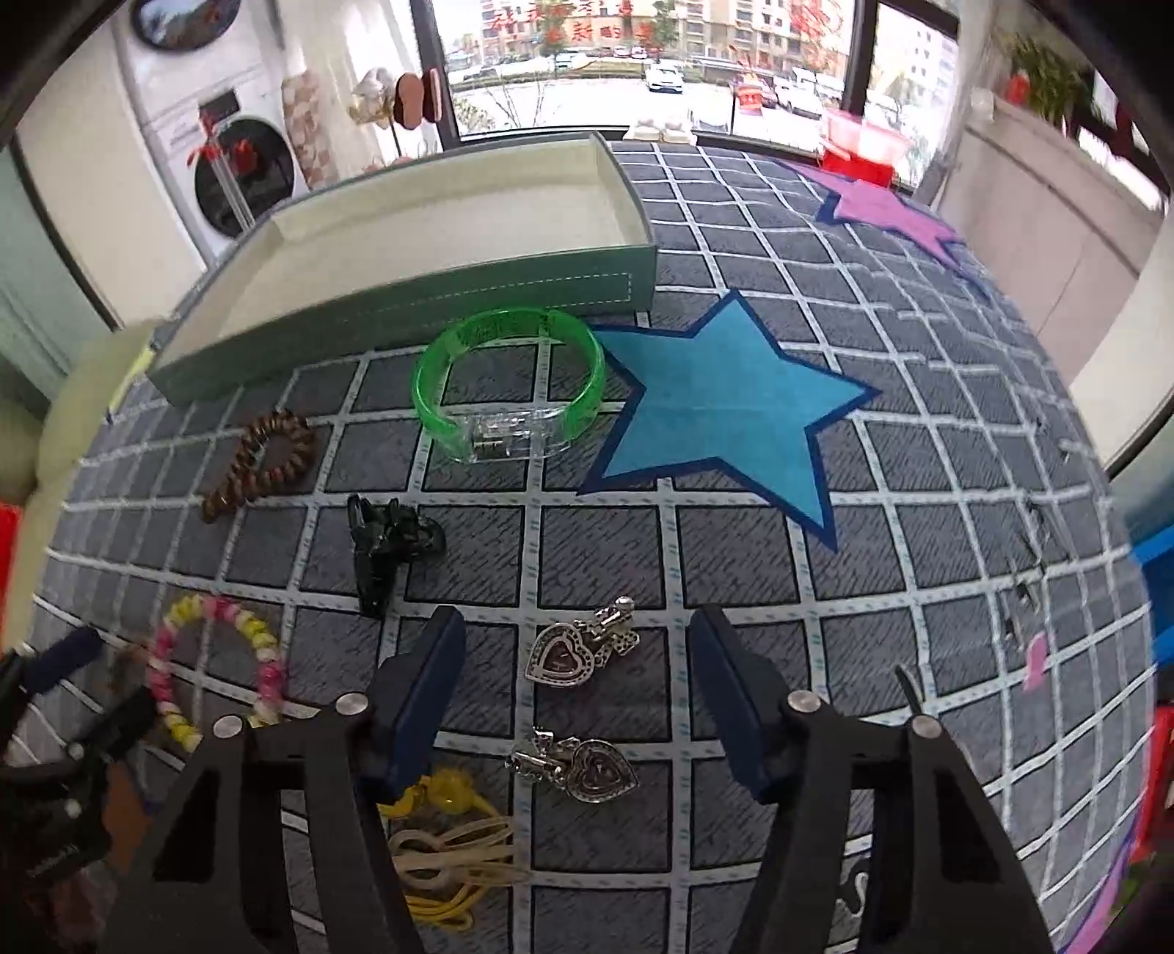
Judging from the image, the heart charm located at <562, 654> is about 3.3 cm long.
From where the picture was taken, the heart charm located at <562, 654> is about 12.2 cm away.
